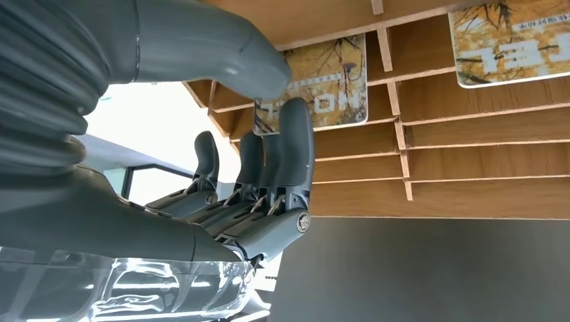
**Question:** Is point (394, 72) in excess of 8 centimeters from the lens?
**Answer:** Yes

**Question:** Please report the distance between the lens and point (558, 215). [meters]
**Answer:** 0.173 meters

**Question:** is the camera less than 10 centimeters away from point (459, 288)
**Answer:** No

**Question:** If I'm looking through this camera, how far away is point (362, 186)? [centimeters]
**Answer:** 22.1 centimeters

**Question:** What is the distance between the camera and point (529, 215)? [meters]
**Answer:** 0.177 meters

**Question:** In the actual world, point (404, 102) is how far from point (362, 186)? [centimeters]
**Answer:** 8.6 centimeters

